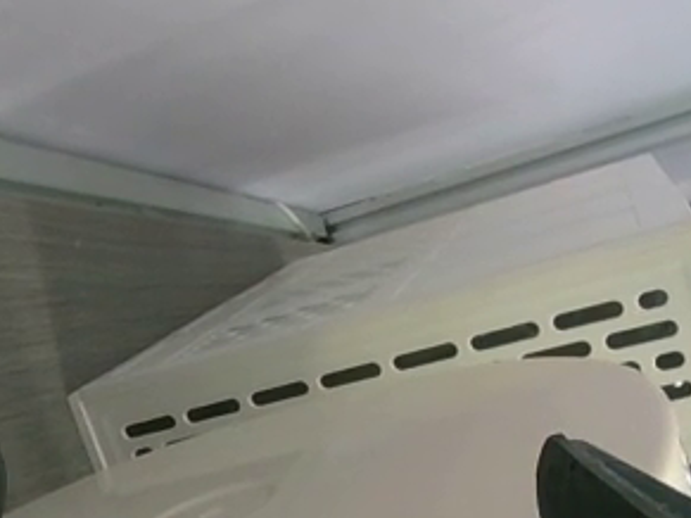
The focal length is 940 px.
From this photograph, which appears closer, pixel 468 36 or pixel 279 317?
pixel 279 317

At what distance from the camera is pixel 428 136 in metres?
0.701

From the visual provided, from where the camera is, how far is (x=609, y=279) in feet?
1.152

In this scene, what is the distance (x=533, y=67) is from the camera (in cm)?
59.7

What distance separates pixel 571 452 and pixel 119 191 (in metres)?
0.448

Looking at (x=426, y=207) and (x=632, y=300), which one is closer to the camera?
(x=632, y=300)

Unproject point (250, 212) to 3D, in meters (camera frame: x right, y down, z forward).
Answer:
(-0.073, -0.035, 0.717)

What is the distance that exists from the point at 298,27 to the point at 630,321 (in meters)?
0.197

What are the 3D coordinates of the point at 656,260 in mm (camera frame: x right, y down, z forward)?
(112, 1, 346)

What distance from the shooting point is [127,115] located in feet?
1.590

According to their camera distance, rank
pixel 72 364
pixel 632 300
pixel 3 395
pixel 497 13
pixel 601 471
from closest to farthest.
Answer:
pixel 601 471 → pixel 632 300 → pixel 3 395 → pixel 72 364 → pixel 497 13

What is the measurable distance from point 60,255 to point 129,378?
0.252ft

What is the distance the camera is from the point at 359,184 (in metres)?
0.809

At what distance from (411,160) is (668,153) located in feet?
0.771

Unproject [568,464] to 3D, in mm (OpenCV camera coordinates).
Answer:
(31, 29, 132)

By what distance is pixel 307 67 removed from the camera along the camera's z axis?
1.602ft

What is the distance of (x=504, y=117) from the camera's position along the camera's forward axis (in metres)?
0.705

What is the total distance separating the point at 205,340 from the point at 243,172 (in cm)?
24.0

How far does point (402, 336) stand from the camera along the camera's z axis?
0.374 m

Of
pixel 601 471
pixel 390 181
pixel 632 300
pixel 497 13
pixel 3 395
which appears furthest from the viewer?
pixel 390 181

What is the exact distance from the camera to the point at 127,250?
0.504 meters

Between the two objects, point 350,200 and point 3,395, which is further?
point 350,200

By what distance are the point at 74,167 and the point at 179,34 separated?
0.443 ft
